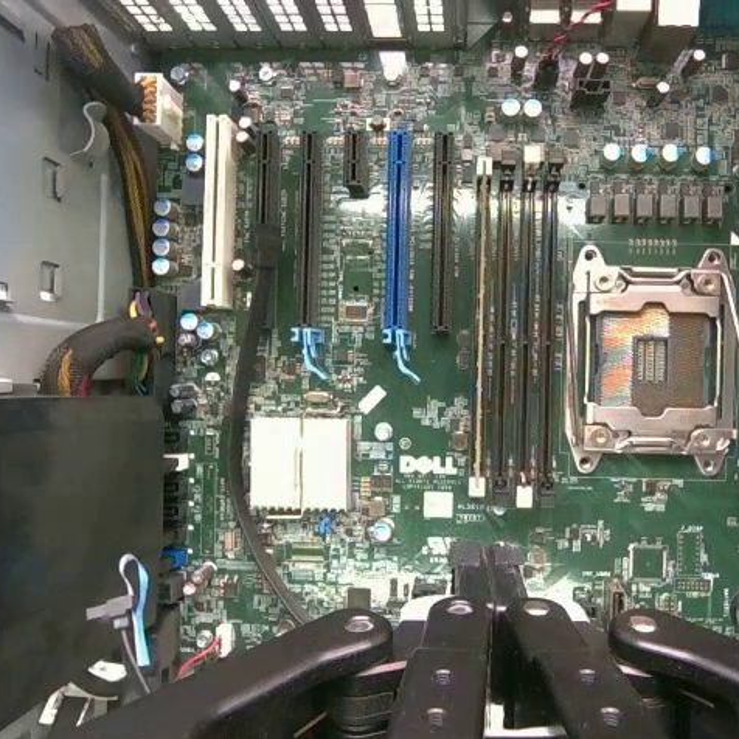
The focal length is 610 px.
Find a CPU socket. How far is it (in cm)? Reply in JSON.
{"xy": [649, 340], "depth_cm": 27.6}
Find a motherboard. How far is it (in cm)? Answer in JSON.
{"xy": [525, 350], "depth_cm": 27.6}
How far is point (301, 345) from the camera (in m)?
0.284
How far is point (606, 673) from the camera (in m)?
0.086
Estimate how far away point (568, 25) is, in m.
0.269
